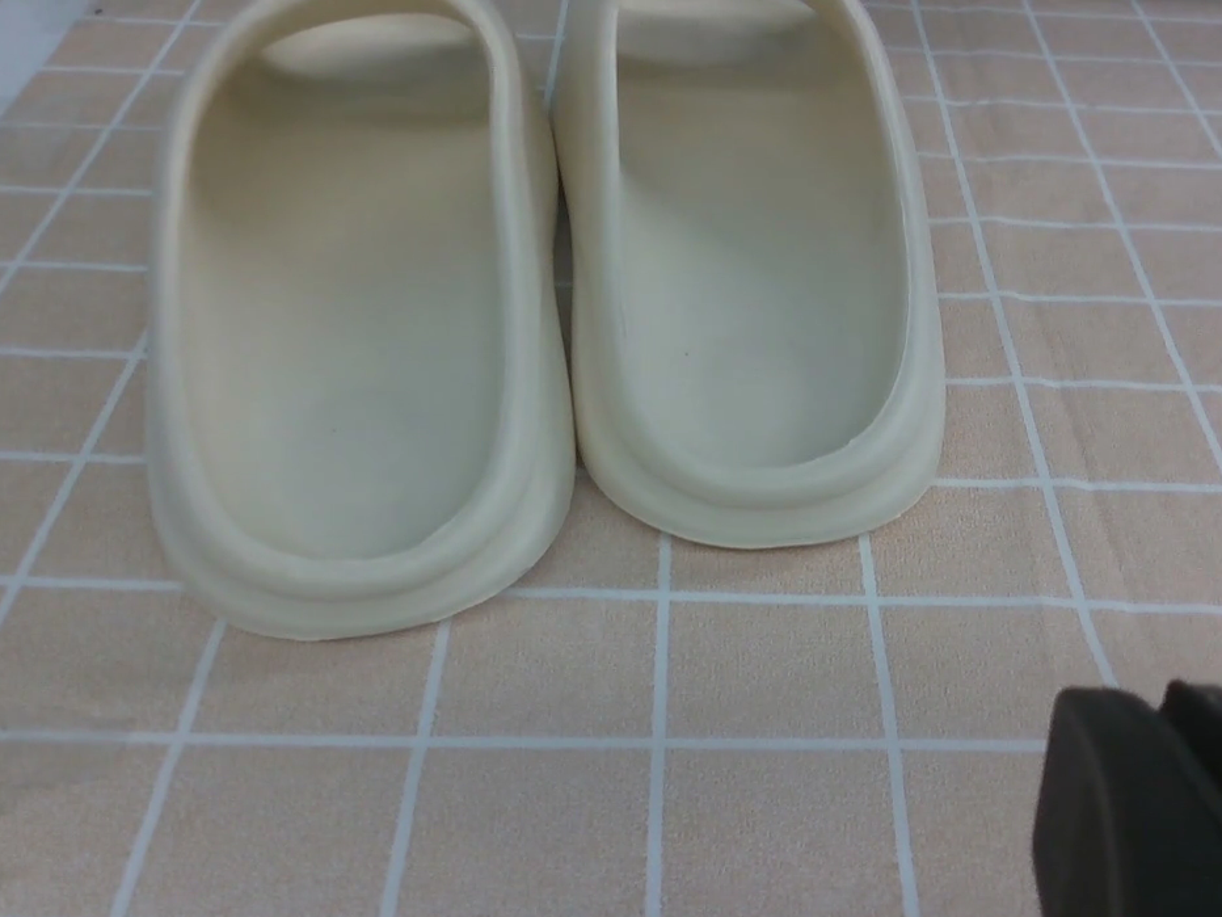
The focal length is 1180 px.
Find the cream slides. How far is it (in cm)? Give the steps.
Location: (751, 261)
Opposite edges: (575, 282), (930, 255)
Span in the image = sqrt((930 - 575)^2 + (282 - 255)^2) = 356 px
Actual span: about 9.4 cm
Distance from the camera = focal length * actual span / span in the image = 1180 * 9.4 / 356 = 31.2 cm
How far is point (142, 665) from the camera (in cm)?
26.8
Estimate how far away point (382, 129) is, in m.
0.365
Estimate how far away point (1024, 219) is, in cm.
41.1
